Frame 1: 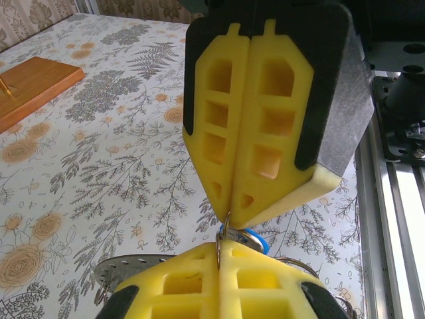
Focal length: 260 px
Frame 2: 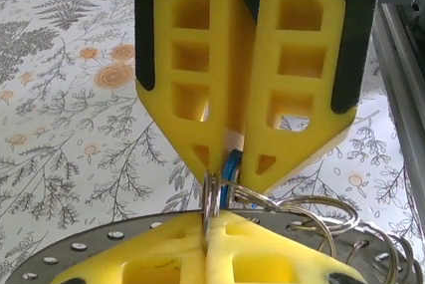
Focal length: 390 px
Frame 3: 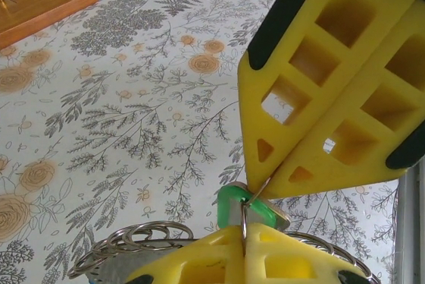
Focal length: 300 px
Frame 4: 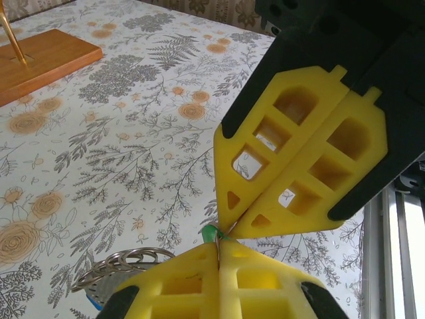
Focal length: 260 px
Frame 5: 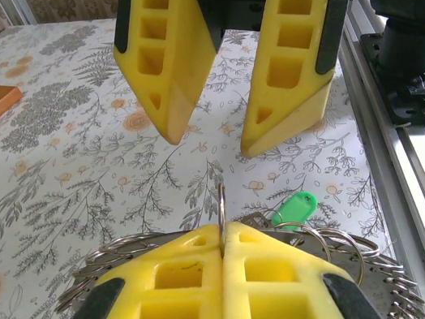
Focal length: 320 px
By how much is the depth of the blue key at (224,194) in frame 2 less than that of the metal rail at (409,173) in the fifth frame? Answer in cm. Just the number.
18.6
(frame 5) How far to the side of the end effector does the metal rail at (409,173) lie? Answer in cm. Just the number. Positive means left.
-17.2
